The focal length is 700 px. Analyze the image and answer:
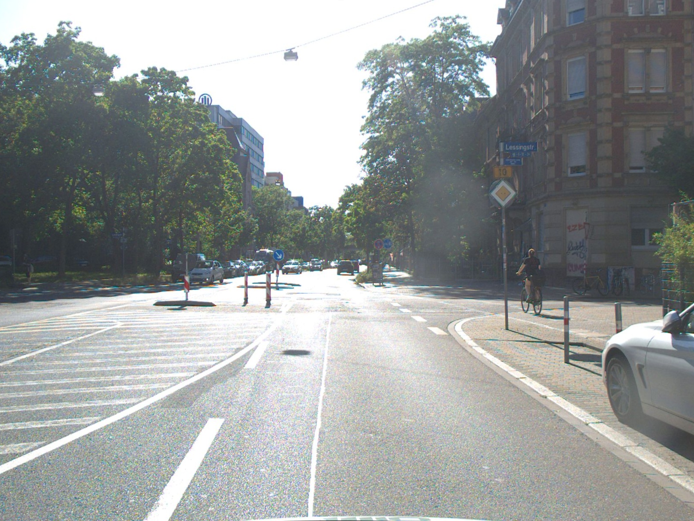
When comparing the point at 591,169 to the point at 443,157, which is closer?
the point at 591,169

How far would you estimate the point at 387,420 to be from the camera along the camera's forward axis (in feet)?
21.8

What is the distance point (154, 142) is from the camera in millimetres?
46626

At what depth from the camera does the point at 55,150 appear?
48.3 meters

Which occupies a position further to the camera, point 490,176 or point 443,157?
point 490,176

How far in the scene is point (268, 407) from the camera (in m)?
7.17

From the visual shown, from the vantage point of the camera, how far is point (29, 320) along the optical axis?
658 inches

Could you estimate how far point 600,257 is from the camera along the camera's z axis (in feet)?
110

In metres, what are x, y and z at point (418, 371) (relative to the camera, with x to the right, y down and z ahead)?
(0.97, 1.44, 9.55)

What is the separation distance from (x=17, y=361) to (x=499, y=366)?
6.91 meters

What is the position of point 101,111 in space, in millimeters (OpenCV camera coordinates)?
(-14109, -8146, 40080)

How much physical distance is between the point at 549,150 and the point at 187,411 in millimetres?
31719

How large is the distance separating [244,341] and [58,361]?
11.6 feet

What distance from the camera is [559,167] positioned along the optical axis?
35.2 m

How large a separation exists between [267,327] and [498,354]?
559 cm

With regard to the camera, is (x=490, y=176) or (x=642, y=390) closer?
(x=642, y=390)

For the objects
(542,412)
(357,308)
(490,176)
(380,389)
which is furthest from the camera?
(490,176)

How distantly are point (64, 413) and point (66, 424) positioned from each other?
0.44 metres

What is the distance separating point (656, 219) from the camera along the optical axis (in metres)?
33.4

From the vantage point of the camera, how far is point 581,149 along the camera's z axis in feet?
112

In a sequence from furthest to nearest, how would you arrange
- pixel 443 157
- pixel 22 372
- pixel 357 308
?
pixel 443 157, pixel 357 308, pixel 22 372

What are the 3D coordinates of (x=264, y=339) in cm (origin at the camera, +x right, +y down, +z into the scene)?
(-151, 138, 1288)

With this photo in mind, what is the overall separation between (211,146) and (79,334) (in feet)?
113
